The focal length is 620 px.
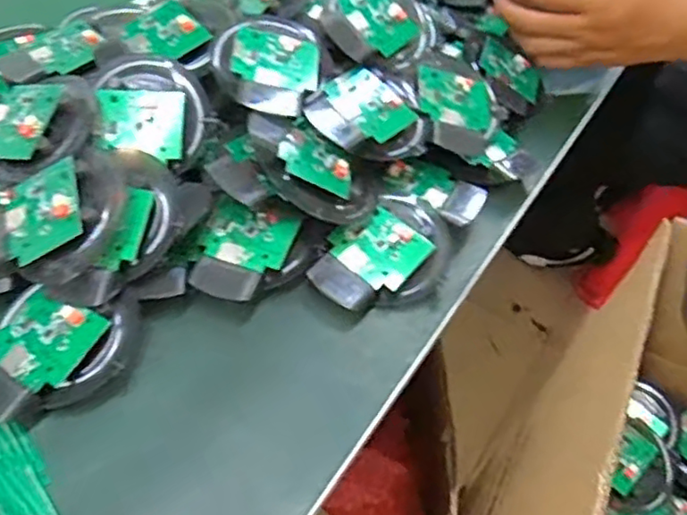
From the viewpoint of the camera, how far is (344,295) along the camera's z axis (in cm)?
40.2

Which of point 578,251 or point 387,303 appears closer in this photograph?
point 387,303

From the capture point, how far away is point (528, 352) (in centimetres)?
131.7

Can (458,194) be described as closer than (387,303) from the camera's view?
No

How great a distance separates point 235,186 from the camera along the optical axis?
395 mm

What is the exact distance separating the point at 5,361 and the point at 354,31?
324mm

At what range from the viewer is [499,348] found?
1309 millimetres

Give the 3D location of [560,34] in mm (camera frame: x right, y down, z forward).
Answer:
(187, -193, 541)

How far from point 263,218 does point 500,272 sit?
1033 mm

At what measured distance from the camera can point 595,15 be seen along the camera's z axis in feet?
1.742

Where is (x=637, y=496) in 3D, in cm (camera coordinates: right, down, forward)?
(26.4, 21.5, 59.4)

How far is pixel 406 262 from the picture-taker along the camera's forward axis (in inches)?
16.61

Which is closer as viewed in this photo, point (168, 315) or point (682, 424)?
point (168, 315)

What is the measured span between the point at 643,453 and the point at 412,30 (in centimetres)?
44.4

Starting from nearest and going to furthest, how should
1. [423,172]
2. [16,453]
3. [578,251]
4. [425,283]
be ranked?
[16,453] < [425,283] < [423,172] < [578,251]

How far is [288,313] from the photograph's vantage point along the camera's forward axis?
1.335 feet

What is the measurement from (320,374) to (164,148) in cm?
17.9

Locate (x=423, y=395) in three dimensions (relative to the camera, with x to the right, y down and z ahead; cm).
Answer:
(10.2, 17.7, 82.0)

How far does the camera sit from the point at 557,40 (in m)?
0.548

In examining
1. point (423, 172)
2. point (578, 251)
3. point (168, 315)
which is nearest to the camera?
point (168, 315)

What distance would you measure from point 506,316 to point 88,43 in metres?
1.060

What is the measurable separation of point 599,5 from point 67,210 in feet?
1.479

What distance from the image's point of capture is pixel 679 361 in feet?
2.248
